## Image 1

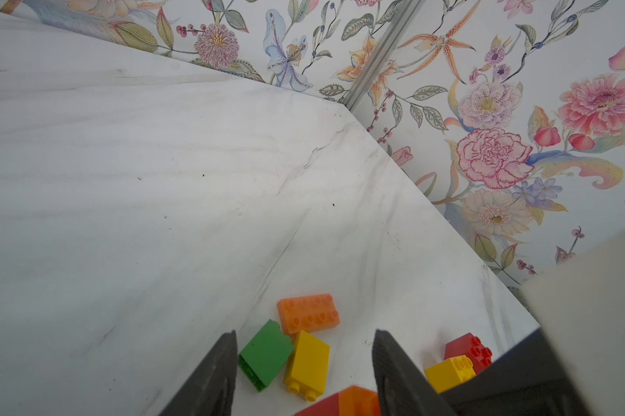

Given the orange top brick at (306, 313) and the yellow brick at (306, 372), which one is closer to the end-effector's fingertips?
yellow brick
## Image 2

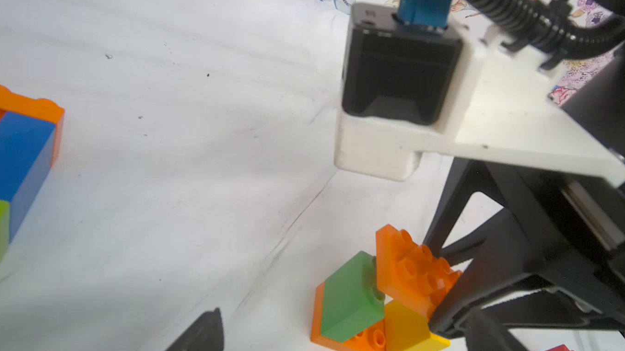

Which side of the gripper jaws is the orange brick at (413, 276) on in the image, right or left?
right
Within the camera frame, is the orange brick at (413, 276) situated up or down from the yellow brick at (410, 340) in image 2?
up
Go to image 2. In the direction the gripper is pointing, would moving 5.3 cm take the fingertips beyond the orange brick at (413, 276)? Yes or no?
yes
